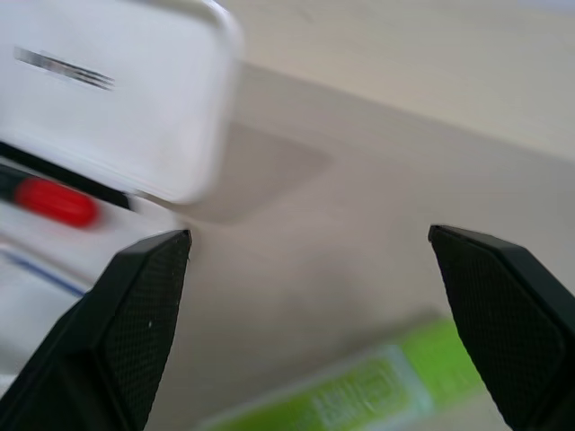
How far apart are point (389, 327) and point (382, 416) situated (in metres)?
0.032

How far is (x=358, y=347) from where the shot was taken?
0.446 feet

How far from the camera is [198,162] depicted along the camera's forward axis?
15.0 centimetres

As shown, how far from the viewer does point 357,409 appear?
0.123 metres

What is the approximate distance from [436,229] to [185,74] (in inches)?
4.36

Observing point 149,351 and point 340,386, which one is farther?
point 340,386

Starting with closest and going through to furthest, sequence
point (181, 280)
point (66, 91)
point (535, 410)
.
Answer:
point (535, 410), point (181, 280), point (66, 91)

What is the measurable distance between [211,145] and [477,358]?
11.7 cm

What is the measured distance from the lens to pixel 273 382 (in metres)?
0.125

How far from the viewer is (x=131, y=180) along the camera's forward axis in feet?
0.538

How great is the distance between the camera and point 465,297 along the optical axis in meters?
0.084

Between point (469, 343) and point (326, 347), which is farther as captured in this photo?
point (326, 347)

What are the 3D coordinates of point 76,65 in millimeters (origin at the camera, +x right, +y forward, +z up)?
(-94, 160, 68)

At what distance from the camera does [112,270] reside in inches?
2.75

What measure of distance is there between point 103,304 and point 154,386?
0.024 meters

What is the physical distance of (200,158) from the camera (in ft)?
0.490

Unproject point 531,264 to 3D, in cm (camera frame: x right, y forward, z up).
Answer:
(5.0, 7.1, -1.0)
